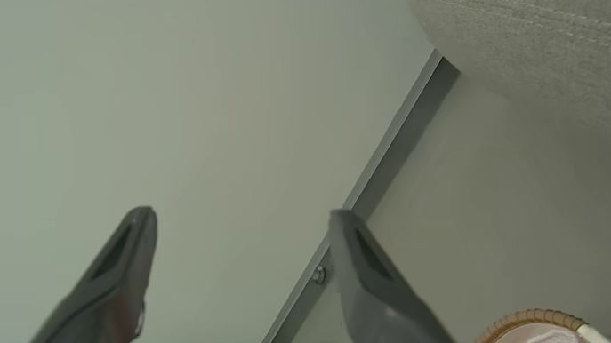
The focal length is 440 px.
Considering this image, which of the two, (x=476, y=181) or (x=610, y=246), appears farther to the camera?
(x=476, y=181)

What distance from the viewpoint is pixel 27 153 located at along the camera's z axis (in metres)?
0.583

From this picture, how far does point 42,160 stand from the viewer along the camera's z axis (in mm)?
596

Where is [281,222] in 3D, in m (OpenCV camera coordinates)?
(-0.043, 0.091, 0.779)

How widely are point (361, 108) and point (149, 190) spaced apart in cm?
36.3

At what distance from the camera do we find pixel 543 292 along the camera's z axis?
53.9 cm

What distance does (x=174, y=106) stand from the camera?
2.052ft

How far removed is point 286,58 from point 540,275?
0.423 metres

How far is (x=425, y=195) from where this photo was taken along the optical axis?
74.6 centimetres

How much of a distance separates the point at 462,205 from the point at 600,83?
0.471 meters

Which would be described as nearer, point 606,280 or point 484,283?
point 606,280

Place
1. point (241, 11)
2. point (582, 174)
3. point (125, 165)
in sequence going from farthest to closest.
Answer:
point (125, 165) > point (241, 11) > point (582, 174)

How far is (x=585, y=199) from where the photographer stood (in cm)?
53.1

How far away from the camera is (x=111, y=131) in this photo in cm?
61.2

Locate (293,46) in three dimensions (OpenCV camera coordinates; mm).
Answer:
(-18, -180, 640)

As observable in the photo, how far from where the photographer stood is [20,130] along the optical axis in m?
0.566

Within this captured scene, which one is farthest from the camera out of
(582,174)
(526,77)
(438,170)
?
(438,170)

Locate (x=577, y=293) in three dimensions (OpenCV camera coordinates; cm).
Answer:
(28.5, 13.0, 50.7)

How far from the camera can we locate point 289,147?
0.715m

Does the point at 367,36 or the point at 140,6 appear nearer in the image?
the point at 140,6

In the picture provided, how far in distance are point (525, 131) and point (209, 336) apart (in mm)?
658

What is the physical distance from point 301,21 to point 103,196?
403 mm

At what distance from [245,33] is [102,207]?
1.156 ft
